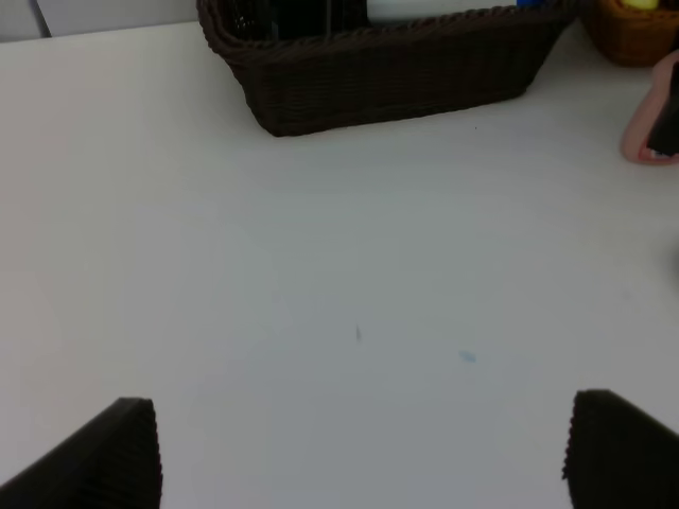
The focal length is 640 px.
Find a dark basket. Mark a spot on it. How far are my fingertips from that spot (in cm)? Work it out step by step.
Where the fingertips would meet: at (362, 415), depth ≈ 12.4 cm
Dark basket: at (393, 74), depth ≈ 50.2 cm
Forward = object depth - fingertip depth = 50.2 - 12.4 = 37.8 cm
Right of the fingertips ≈ 3.4 cm
Down from the fingertips ≈ -17.3 cm
Distance = √(forward² + right² + down²) = √(37.8² + 3.4² + (-17.3)²) = 41.7 cm
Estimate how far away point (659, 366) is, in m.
0.423
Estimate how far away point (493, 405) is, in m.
0.406
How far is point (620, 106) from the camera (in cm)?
57.0
